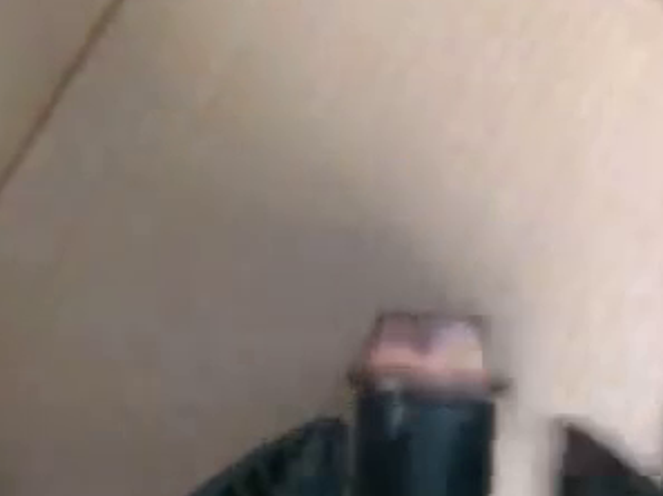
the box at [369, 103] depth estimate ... 15.2 centimetres.
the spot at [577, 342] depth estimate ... 14.4 centimetres.
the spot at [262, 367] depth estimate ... 14.5 centimetres.
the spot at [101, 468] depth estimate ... 14.2 centimetres.
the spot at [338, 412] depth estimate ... 14.3 centimetres.
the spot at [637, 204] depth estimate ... 14.7 centimetres.
